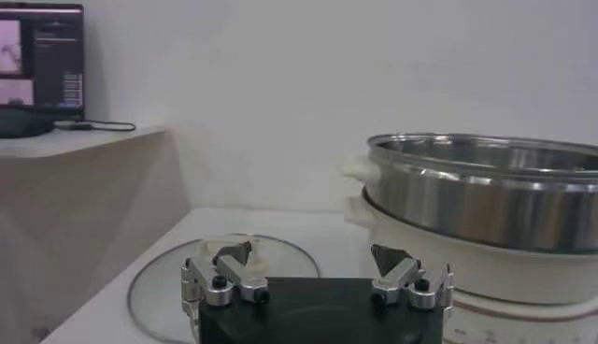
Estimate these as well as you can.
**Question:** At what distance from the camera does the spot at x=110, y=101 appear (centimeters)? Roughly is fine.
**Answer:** 75 centimeters

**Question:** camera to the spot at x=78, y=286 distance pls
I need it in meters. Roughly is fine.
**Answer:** 0.89 meters

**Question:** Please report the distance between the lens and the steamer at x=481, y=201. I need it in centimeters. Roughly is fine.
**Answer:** 28 centimeters

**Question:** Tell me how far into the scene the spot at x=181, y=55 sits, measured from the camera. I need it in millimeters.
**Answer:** 710 millimeters

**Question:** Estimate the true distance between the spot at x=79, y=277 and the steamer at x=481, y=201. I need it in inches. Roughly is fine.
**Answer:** 41 inches

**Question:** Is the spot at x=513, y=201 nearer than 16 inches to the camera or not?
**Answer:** Yes

